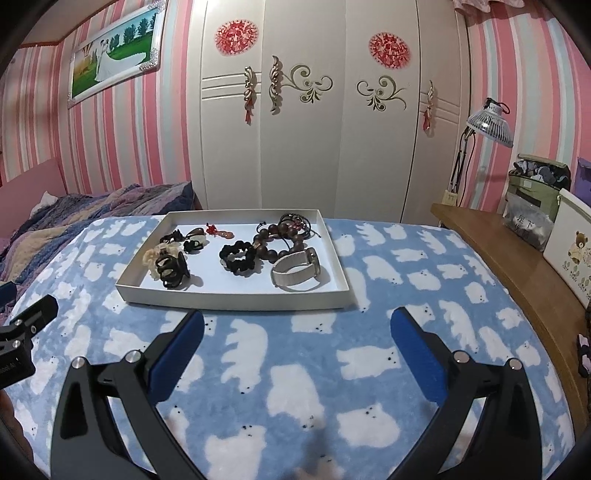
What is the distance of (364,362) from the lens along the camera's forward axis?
0.22 metres

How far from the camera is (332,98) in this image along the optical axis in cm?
93.3

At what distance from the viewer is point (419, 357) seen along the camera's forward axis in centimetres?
7.5

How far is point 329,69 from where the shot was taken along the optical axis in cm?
85.3

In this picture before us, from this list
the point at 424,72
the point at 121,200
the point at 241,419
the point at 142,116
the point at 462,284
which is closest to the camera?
the point at 241,419

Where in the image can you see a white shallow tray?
(229, 297)

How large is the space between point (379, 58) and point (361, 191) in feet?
2.45

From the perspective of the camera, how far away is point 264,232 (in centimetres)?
41.7

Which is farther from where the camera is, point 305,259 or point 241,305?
point 305,259

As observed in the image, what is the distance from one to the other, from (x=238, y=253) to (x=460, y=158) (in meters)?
1.11

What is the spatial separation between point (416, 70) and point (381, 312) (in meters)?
1.23

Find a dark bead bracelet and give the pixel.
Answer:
(277, 236)

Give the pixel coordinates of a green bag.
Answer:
(535, 199)

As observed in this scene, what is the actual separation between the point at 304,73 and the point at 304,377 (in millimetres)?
1150

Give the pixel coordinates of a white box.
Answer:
(570, 243)

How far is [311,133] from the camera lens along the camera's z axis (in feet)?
3.36

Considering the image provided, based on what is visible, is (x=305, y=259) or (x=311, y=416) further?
(x=305, y=259)

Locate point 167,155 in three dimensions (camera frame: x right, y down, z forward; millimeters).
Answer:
(-1081, -738, 1597)

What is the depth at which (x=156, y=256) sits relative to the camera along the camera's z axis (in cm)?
33.1

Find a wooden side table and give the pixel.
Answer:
(517, 266)

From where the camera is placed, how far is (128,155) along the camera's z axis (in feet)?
5.10

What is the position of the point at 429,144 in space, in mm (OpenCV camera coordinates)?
(733, -542, 1010)

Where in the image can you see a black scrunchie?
(238,256)
